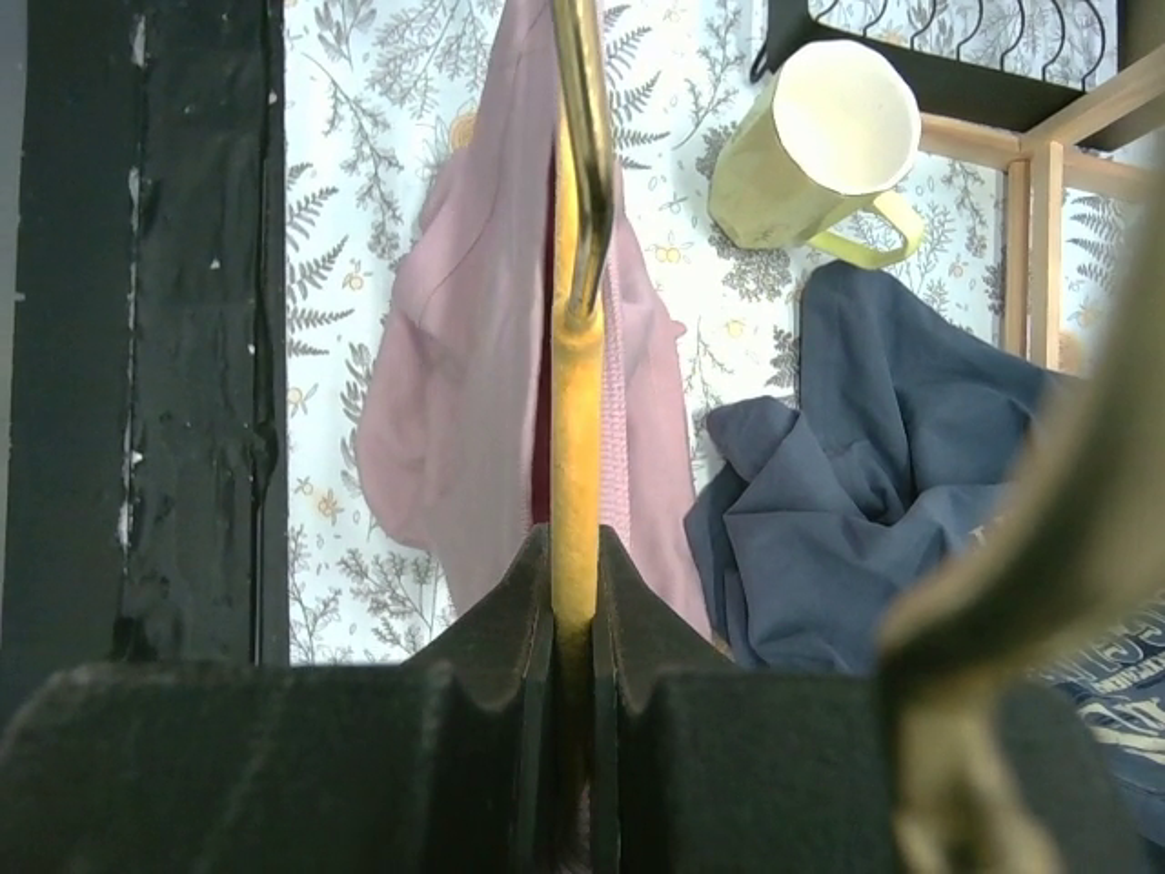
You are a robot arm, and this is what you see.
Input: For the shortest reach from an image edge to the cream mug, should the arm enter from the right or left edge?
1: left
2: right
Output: 2
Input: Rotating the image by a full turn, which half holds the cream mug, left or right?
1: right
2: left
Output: 1
